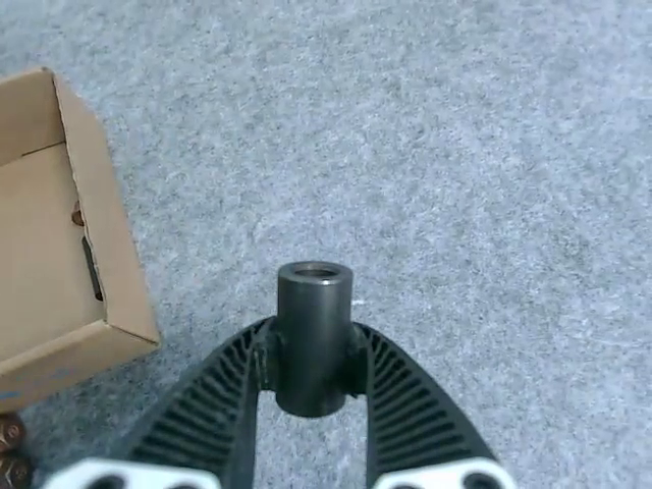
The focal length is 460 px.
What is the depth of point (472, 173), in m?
0.251
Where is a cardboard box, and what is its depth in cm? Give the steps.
Location: (39, 320)
Opposite edges: (79, 99), (79, 381)
Span in pixels = 381 − 99 = 282 px
Actual span ≈ 15.2 cm
Distance from the camera = focal length × actual span ÷ span in pixels = 460 × 15.2 ÷ 282 = 24.8 cm
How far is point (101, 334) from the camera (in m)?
0.190
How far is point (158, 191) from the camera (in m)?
0.266
